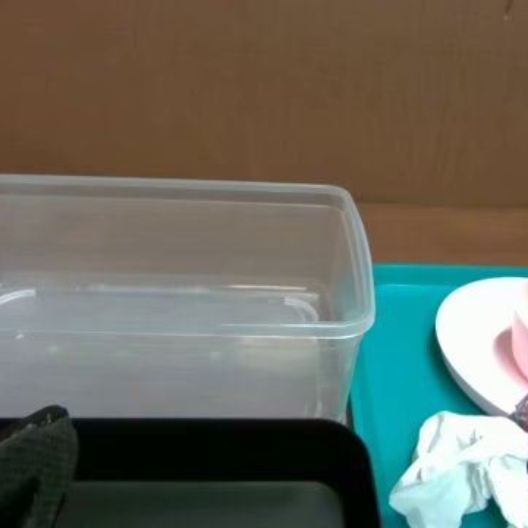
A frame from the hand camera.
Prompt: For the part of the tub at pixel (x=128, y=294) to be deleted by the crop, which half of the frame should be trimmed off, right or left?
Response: left

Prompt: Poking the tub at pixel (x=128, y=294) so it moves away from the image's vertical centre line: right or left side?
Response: right

